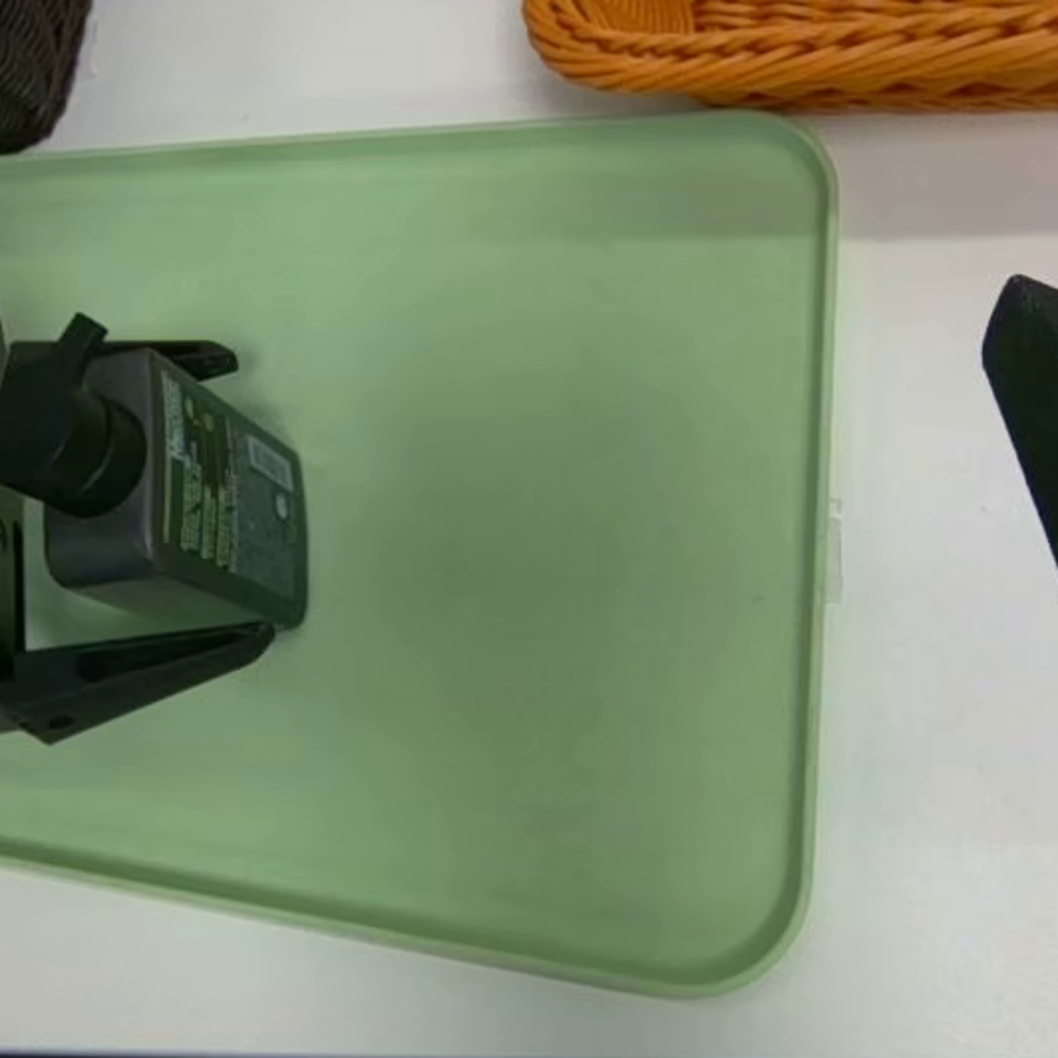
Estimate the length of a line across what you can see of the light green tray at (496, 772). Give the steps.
True size ~ 27.2 cm
Edge pixels: (331, 926), (356, 137)
Size in pixels = sqrt((356 - 331)**2 + (926 - 137)**2) = 789 px
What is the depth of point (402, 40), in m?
0.50
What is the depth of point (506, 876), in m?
0.38
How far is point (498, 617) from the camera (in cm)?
40.4
